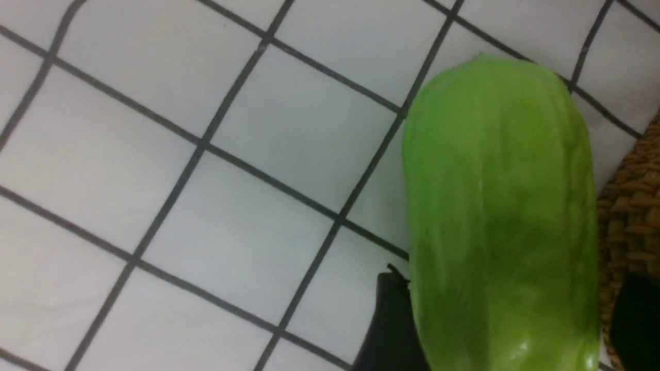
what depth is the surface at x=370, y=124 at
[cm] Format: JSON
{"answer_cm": 14.1}
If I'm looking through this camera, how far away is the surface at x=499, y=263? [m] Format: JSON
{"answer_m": 0.110}
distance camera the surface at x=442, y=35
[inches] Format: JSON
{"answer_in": 5.7}
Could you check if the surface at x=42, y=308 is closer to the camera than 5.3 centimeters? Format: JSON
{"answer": false}
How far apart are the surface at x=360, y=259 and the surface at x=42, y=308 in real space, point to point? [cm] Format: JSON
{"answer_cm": 8.9}
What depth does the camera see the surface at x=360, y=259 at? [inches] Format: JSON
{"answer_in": 5.5}
